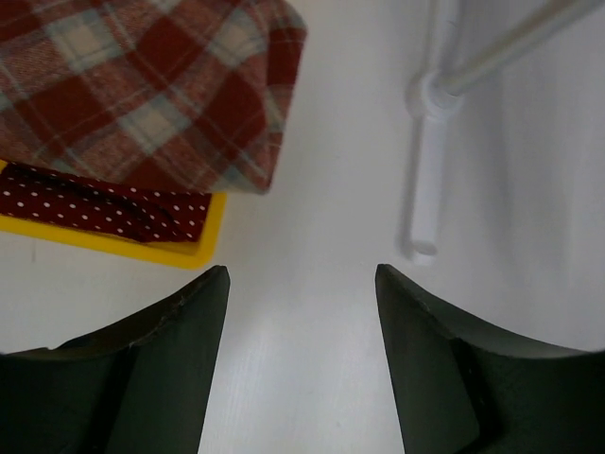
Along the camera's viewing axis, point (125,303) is 34 cm out.
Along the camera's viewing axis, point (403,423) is 11 cm out.
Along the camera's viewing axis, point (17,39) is 28 cm out.
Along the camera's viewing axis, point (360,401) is 38 cm out.
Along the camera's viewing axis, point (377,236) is 40 cm out.
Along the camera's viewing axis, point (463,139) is 43 cm out.
